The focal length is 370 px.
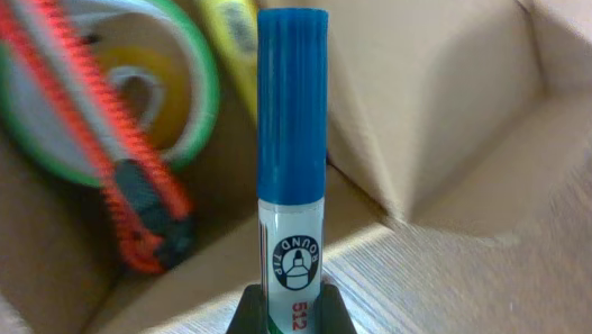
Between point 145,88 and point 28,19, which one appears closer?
point 28,19

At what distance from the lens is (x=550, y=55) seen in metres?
0.189

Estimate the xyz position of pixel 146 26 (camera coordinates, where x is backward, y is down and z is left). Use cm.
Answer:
(-18.6, -7.2, 7.7)

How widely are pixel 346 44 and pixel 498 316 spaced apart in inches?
10.18

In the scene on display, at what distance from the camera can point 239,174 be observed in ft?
0.720

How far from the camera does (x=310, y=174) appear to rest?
2.98 inches

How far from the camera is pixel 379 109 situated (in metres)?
0.123

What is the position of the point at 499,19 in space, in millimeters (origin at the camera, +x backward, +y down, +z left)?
(-166, -67, -93)

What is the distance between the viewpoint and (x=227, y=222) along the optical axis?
8.35 inches

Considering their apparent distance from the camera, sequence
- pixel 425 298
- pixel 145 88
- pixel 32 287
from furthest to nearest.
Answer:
pixel 425 298 > pixel 145 88 > pixel 32 287

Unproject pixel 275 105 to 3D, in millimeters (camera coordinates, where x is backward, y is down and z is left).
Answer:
(-73, -12, 4)

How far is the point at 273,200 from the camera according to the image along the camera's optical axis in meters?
0.076

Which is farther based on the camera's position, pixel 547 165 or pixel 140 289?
pixel 140 289

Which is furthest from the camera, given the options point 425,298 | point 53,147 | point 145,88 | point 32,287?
point 425,298

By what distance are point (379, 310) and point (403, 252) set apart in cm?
4.7

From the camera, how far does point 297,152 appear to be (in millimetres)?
74

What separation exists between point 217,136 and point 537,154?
0.160 metres

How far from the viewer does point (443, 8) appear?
0.142 m

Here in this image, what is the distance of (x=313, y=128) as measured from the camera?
7.4cm

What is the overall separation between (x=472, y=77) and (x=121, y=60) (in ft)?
0.557

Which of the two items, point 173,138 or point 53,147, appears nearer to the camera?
point 53,147

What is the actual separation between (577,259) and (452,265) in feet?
0.332

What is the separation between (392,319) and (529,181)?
0.527ft
